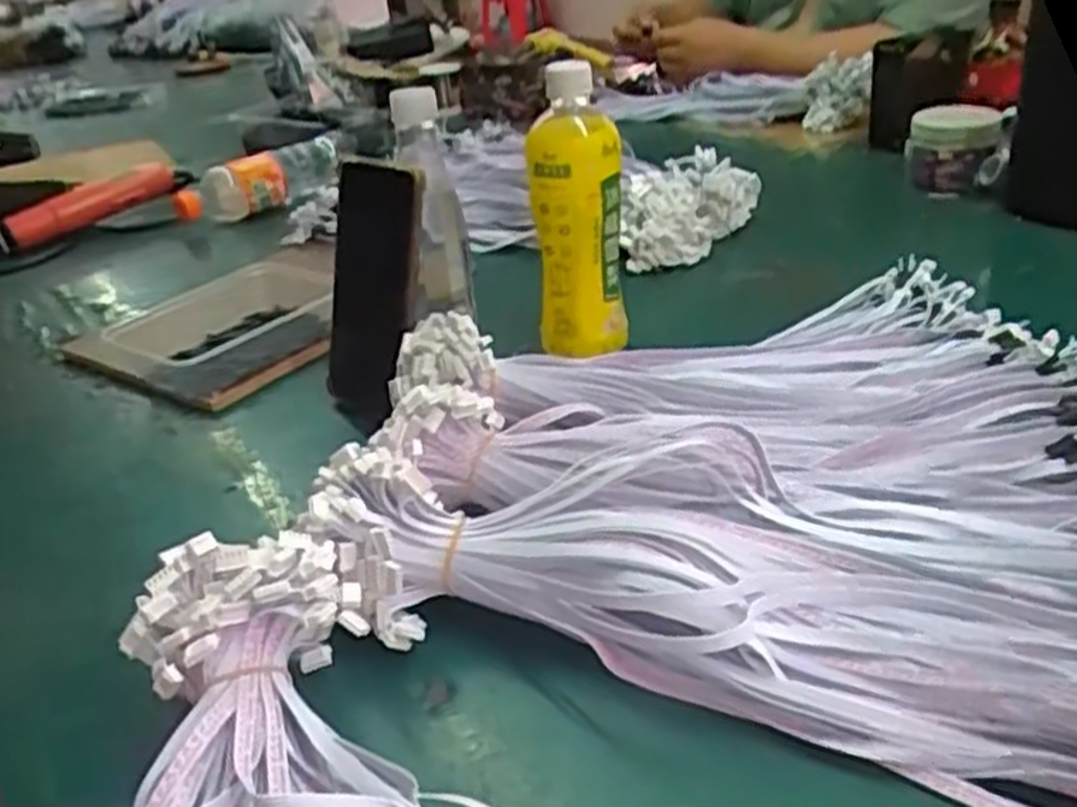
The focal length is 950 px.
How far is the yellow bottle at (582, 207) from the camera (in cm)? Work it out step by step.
Endpoints: (571, 59), (580, 357)
True size ≈ 21.0 cm
Apparent size = √((580 − 571)² + (357 − 59)²) = 298 px
Depth = focal length × true size ÷ apparent size = 950 × 21.0 ÷ 298 = 66.9 cm
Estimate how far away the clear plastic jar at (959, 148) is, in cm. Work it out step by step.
Endpoints: (905, 148), (1009, 148)
True size ≈ 10.1 cm
Apparent size = 1009 − 905 = 104 px
Depth = focal length × true size ÷ apparent size = 950 × 10.1 ÷ 104 = 92.3 cm
